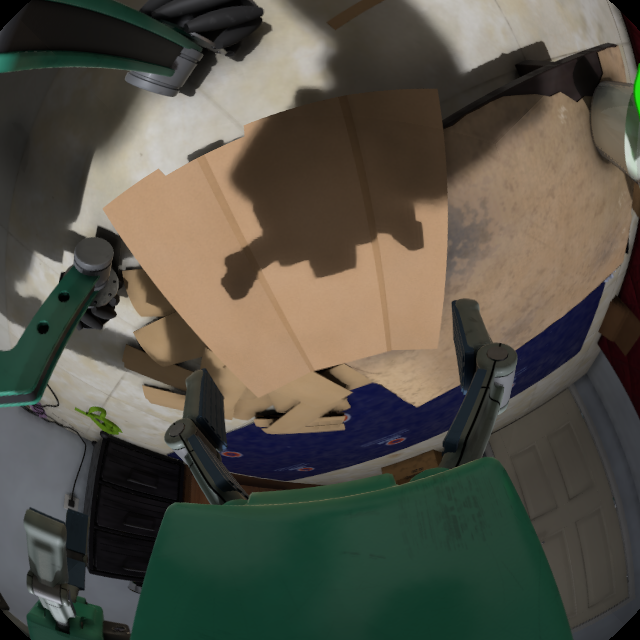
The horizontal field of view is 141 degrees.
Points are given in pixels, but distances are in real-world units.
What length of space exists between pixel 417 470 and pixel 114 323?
1779mm

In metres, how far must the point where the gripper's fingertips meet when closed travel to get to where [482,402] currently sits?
0.08

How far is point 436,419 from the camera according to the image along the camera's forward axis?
0.97m

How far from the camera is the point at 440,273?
0.20 m

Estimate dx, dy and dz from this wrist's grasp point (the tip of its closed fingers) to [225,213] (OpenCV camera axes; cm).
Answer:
(-6.8, -9.0, 3.3)

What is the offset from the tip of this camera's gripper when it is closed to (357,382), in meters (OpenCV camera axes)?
(0.072, 0.109, 0.386)

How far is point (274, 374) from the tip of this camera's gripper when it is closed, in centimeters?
17.1

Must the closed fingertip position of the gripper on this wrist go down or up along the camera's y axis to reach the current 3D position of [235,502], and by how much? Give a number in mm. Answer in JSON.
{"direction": "down", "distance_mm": 30}

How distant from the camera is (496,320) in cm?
28.3

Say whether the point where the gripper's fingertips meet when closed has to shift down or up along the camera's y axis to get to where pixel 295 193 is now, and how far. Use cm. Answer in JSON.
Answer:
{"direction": "up", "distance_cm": 10.1}

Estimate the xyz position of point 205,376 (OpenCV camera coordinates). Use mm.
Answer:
(-59, 29, 122)

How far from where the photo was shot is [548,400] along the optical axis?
1404mm

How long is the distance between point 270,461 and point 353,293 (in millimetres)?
1175

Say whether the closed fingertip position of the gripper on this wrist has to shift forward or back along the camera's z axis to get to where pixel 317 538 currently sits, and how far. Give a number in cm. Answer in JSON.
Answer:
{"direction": "back", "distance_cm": 9.4}

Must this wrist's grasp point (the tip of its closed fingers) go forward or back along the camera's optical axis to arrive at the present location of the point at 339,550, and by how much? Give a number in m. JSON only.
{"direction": "back", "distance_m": 0.097}

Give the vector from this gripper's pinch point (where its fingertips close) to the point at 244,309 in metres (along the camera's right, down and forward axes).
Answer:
(-0.068, -0.027, 0.089)

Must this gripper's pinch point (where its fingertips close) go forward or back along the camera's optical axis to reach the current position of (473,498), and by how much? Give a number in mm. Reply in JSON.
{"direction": "back", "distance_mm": 97}

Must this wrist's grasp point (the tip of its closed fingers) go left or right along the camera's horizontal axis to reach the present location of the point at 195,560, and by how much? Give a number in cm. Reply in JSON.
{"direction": "left", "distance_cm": 2.7}

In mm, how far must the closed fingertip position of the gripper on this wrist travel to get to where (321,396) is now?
410

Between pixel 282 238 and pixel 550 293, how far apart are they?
1.173 feet
